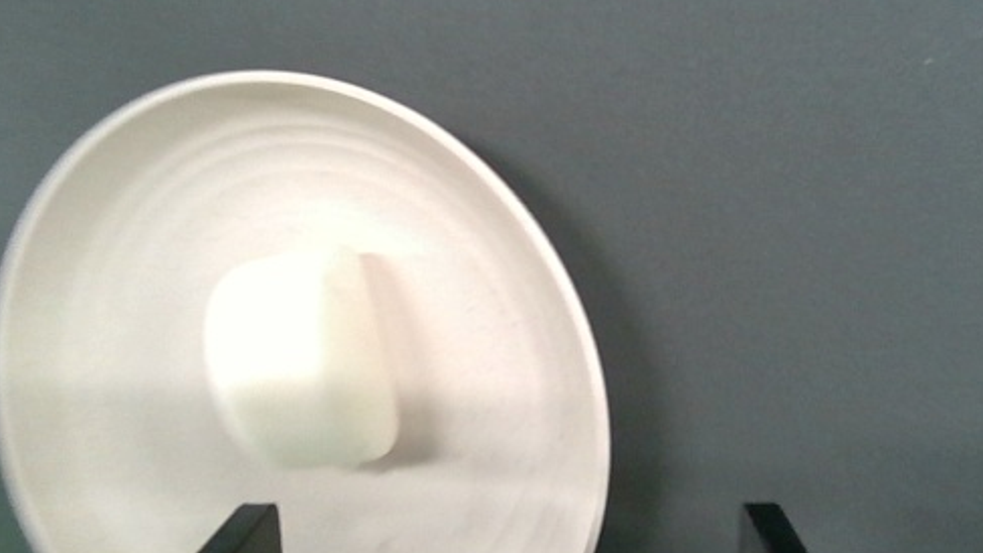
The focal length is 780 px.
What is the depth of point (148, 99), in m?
0.22
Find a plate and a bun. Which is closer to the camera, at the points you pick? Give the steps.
Plate: at (481, 374), depth: about 23.1 cm
Bun: at (299, 360), depth: about 20.4 cm
Comparison: 20.4 < 23.1
Closer to the camera: bun
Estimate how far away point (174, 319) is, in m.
0.25
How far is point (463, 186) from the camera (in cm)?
22.3
